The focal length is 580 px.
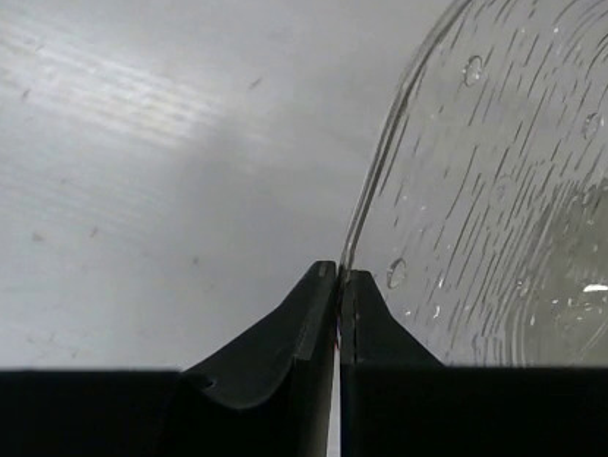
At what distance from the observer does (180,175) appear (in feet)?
0.99

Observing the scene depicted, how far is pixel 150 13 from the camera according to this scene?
28.8cm

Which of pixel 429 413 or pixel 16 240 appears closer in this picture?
pixel 429 413

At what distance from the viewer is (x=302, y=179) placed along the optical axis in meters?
0.31

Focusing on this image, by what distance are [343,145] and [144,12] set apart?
0.392ft

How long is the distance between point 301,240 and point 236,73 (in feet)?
0.31

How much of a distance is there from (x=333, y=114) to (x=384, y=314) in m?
0.22

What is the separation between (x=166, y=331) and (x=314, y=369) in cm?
23.5

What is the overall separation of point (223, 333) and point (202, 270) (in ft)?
0.12

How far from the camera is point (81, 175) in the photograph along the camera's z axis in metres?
0.29

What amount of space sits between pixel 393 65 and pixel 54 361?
234 millimetres

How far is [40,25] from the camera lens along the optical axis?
28.2cm

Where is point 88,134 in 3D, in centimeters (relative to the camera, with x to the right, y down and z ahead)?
(-10.5, -4.6, 29.2)

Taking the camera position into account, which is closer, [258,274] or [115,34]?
[115,34]

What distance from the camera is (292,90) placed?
0.997ft

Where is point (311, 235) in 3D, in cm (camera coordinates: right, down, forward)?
(0.5, 0.3, 31.6)

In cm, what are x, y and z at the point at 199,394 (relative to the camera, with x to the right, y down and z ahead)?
(-0.7, 1.2, 4.2)

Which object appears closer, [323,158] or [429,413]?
[429,413]

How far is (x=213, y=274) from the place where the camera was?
311 millimetres

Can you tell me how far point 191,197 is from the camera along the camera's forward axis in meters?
0.30

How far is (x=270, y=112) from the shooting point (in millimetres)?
304
